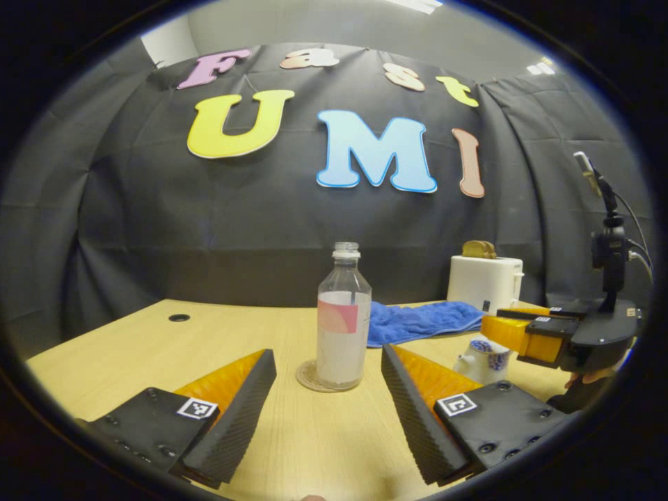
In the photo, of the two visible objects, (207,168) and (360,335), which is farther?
(207,168)

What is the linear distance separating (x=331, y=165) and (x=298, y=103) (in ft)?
0.98

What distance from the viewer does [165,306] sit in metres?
0.49

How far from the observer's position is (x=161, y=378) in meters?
0.20

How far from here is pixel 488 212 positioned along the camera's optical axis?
2.235 feet

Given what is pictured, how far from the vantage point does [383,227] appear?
24.09 inches

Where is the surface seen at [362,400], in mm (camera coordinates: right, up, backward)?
(40, -215, -221)

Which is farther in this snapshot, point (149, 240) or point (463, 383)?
point (149, 240)

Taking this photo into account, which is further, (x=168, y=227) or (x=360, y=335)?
(x=168, y=227)

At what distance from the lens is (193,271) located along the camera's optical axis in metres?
0.54

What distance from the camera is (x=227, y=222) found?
0.55 metres

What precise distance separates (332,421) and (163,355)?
0.998 feet

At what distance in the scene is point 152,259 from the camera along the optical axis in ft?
1.67

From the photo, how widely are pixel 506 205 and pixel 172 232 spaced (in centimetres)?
121.3

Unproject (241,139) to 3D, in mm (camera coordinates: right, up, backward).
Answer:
(-269, 377, -543)

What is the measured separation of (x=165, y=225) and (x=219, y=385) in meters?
0.64

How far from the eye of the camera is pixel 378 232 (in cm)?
61.0
